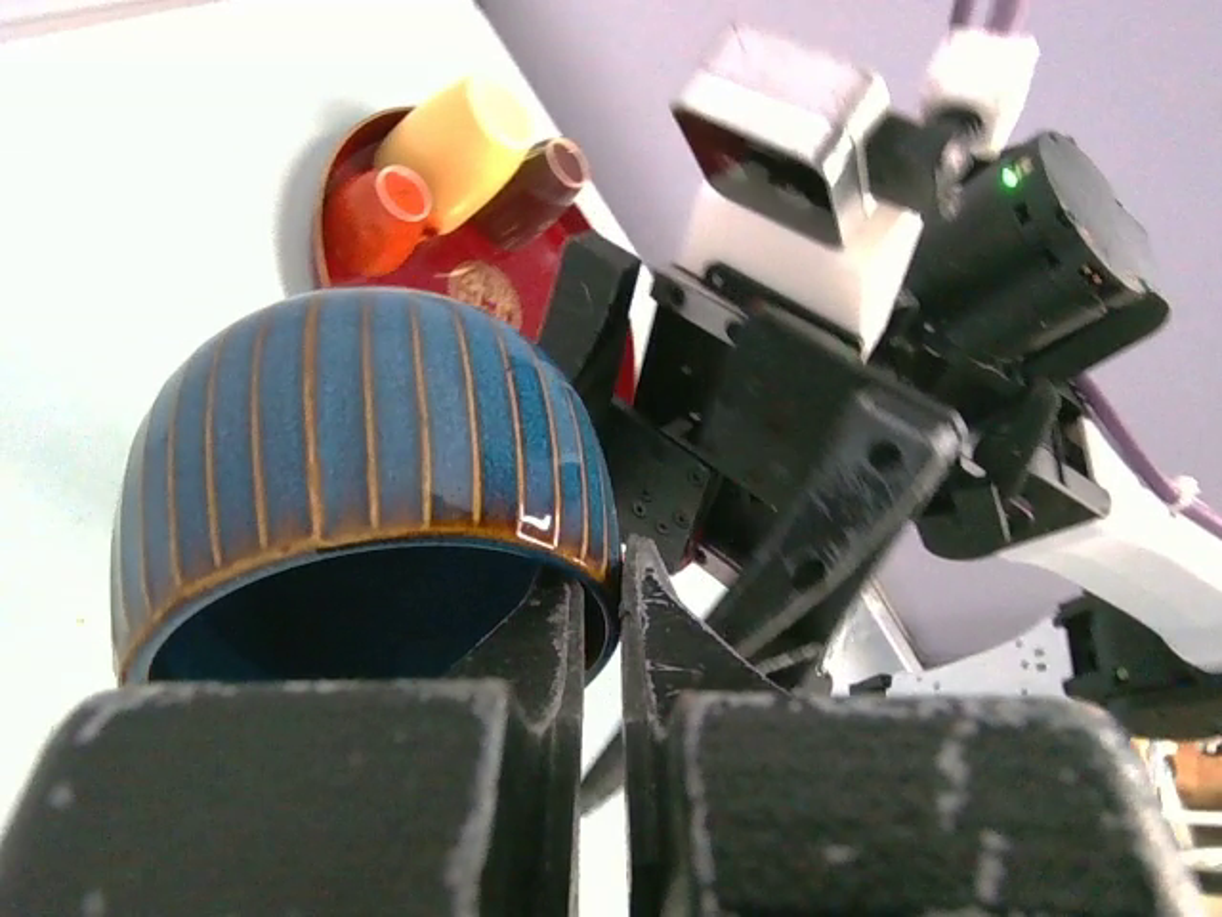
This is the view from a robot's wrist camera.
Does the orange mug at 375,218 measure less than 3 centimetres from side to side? No
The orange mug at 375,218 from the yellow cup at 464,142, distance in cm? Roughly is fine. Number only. 8
